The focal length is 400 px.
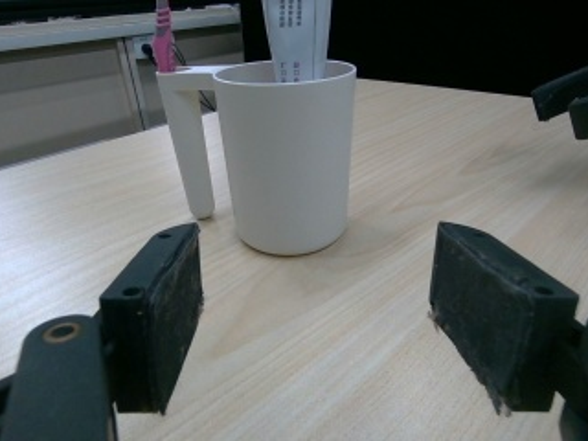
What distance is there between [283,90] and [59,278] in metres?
0.166

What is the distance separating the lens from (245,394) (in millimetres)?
154

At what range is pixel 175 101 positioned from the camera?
0.760ft

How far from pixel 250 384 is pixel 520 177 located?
0.863 ft

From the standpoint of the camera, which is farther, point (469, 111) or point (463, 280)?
point (469, 111)

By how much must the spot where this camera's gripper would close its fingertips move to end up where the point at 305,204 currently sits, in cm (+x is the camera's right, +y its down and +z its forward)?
(-0.1, -1.6, 10.1)

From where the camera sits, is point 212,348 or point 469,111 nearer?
point 212,348

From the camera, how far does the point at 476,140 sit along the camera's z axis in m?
0.382

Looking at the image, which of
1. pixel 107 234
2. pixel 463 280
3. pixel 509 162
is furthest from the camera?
pixel 509 162

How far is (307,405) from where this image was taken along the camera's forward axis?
14.9cm

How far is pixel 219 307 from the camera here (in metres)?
0.198

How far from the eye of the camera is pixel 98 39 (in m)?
1.486

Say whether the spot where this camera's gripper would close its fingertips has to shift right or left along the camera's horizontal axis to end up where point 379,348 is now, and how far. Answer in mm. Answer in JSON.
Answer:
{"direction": "right", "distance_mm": 29}

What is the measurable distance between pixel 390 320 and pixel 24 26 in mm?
1684

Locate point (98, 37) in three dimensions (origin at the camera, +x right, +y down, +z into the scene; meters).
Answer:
(-0.723, -0.676, 1.448)

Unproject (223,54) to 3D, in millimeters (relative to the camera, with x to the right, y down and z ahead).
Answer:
(-325, -764, 1821)

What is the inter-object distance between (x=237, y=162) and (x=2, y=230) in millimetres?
197

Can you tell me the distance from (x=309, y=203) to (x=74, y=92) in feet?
5.303

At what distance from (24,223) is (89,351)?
0.283 meters

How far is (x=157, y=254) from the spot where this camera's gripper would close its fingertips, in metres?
0.047

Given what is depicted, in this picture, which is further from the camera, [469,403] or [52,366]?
[469,403]

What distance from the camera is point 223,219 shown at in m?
0.277

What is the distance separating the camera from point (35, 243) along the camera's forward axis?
0.856 ft

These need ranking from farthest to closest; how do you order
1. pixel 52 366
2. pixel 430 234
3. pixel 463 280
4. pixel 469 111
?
1. pixel 469 111
2. pixel 430 234
3. pixel 463 280
4. pixel 52 366

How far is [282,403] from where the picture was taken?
150 mm

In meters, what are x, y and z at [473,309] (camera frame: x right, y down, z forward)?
(0.037, 0.019, 0.084)

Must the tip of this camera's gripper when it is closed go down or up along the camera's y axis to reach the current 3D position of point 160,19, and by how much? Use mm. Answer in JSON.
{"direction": "up", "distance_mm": 116}
